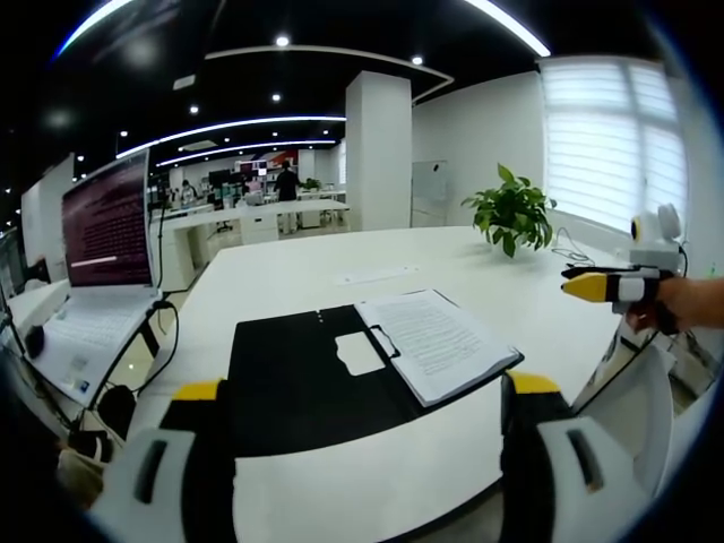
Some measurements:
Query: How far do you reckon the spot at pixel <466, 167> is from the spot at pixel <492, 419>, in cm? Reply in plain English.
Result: About 333.6 centimetres.
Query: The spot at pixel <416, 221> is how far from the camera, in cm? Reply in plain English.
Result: Estimated at 409.2 centimetres.
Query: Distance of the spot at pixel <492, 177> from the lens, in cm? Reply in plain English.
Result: Roughly 249.7 centimetres from the viewpoint.
